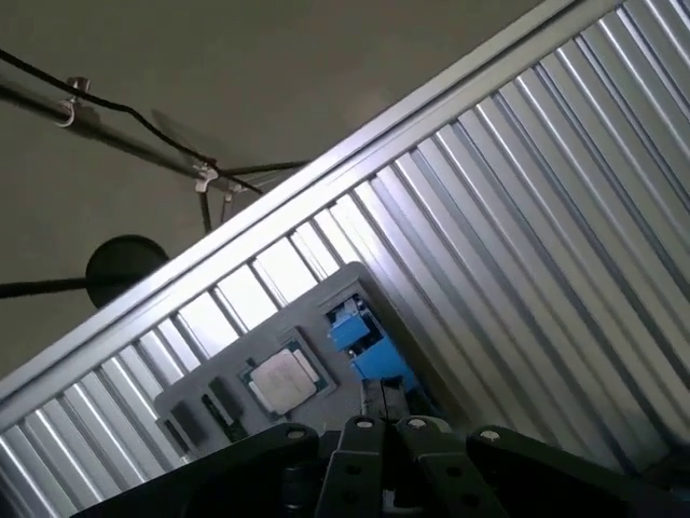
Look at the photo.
Query: Check: the spot at pixel (275,288) nearer than 59 centimetres to camera? Answer yes or no.
Result: yes
Query: What distance separates the spot at pixel (212,112) from the camera? Tell me briefly.
Result: 113.3 centimetres from the camera.
Query: From the camera, how far is the spot at pixel (533,338)? Answer in a sentence.
Result: I'd estimate 34.8 centimetres.
Query: Can you tell how far the spot at pixel (173,326) is from the camera? Tell me briefly.
Result: About 34.9 centimetres from the camera.
